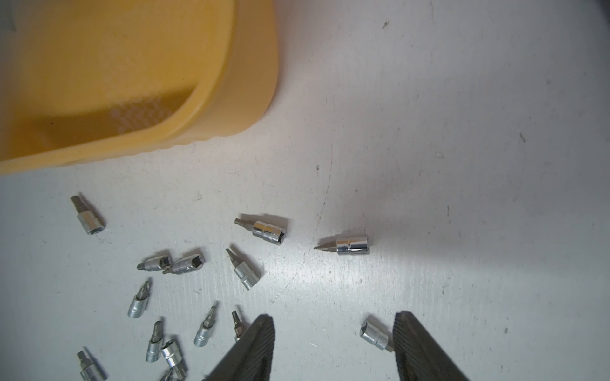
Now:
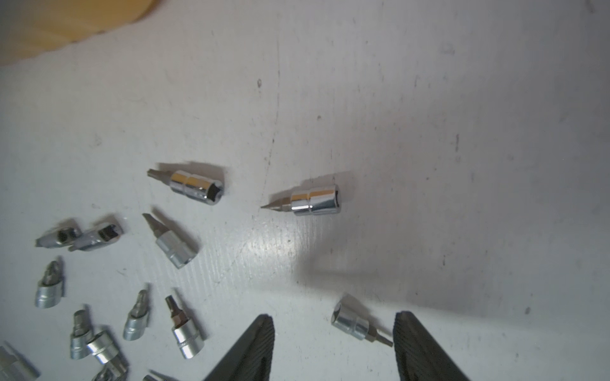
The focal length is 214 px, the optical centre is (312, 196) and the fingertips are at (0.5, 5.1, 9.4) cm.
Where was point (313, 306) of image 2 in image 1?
[345, 323]
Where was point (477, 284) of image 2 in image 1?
[467, 309]
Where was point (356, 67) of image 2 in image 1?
[382, 162]
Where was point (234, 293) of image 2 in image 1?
[285, 311]
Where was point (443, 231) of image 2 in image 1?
[441, 269]
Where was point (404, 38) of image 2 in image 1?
[412, 148]
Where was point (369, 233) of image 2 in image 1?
[388, 269]
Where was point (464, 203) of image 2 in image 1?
[454, 250]
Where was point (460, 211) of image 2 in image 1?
[452, 256]
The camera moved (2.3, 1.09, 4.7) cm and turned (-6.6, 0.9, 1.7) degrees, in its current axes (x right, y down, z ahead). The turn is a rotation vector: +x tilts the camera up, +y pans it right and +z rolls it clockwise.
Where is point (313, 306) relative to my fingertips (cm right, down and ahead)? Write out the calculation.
In image 1: (345, 323)
Lens distortion: small
Without the rotation = (345, 323) rotated by (6.6, -0.9, -1.7) degrees = (343, 291)
Shift in x = 343 - 313 = 30 px
Pixels from centre = 343 - 312 = 31 px
Depth = (focal length * move right - pixels from centre * move ahead) / shift = (214 * 2.3 - 31 * 4.7) / 30 = (492.2 - 145.7) / 30 = 346.5 / 30 = 11.6 cm
Right of the camera: about 0.1 cm
Down from the camera: about 5.5 cm
Offset = (right, down, depth) - fingertips = (0.1, 5.5, 11.6) - (0.5, 5.1, 9.4) = (-0.4, 0.4, 2.2) cm
Would closing now pinch that exact spot? no
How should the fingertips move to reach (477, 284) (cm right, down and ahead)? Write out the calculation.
In image 1: (467, 309)
Lens distortion: small
Without the rotation = (467, 309) rotated by (6.6, -0.9, -1.7) degrees = (457, 274)
Shift in x = 457 - 477 = -20 px
Pixels from centre = 457 - 312 = 145 px
Depth = (focal length * move right - pixels from centre * move ahead) / shift = (214 * 2.3 - 145 * 4.7) / (-20) = (492.2 - 681.5) / (-20) = -189.3 / (-20) = 9.5 cm
Right of the camera: about 7.3 cm
Down from the camera: about 3.6 cm
Offset = (right, down, depth) - fingertips = (7.3, 3.6, 9.5) - (0.5, 5.1, 9.4) = (6.8, -1.5, 0.1) cm
Would closing now pinch that exact spot? no
